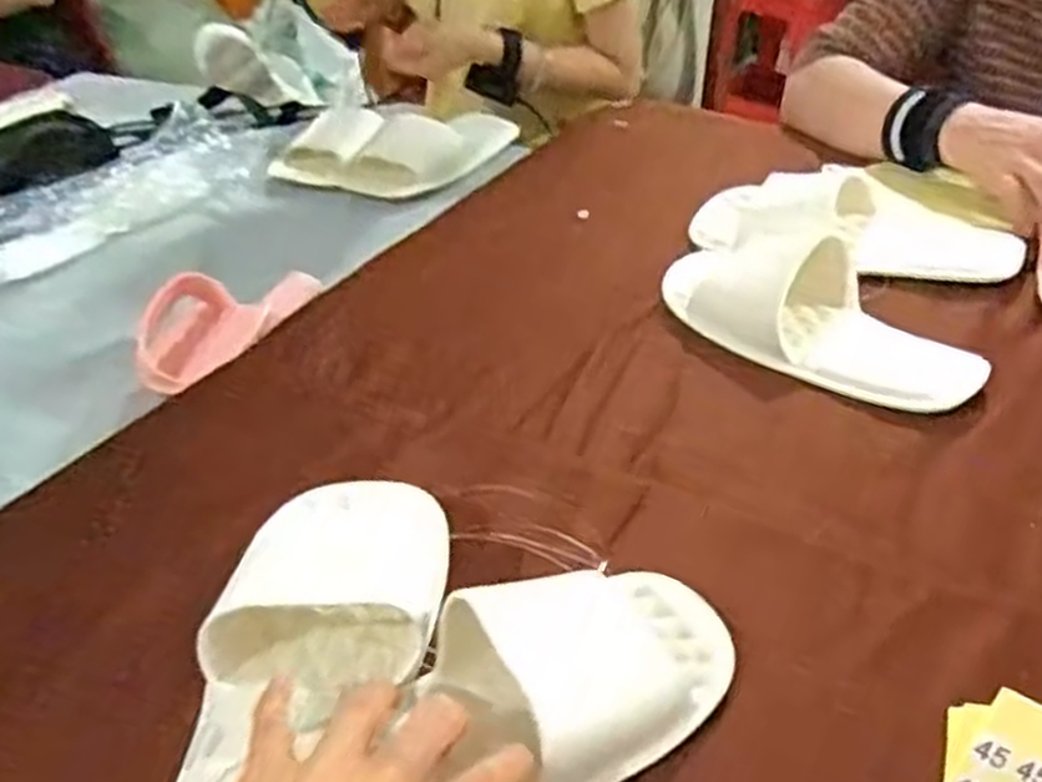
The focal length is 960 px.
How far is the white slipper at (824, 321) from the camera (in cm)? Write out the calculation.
Opposite edges: (677, 259), (983, 391)
Physical size across the line of sight ≈ 23.1 cm
Size in the image = √((983 - 677)² + (391 - 259)²) = 333 px
Distance from the camera = focal length · physical size / size in the image = 960 · 23.1 / 333 = 66.6 cm
